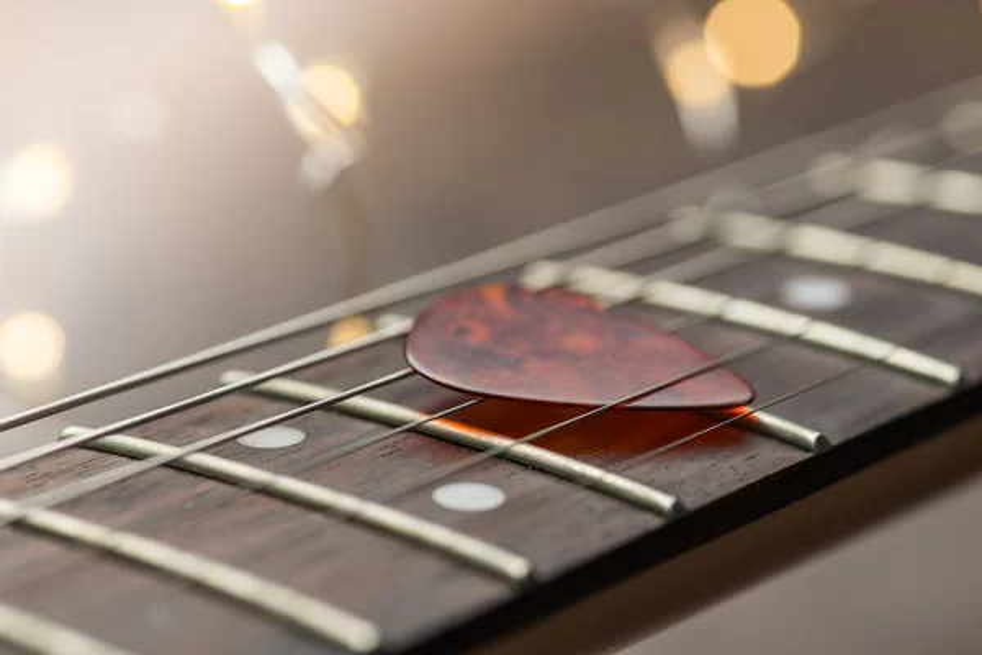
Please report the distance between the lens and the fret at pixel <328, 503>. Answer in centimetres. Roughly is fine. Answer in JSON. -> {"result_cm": 17}
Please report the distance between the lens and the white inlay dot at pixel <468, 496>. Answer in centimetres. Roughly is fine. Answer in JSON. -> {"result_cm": 17}
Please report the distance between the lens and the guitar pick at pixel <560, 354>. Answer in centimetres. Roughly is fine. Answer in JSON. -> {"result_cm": 19}
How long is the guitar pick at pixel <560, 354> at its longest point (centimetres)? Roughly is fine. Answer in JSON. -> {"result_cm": 3}
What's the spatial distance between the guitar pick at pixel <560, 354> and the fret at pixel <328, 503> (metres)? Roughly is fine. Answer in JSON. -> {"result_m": 0.03}
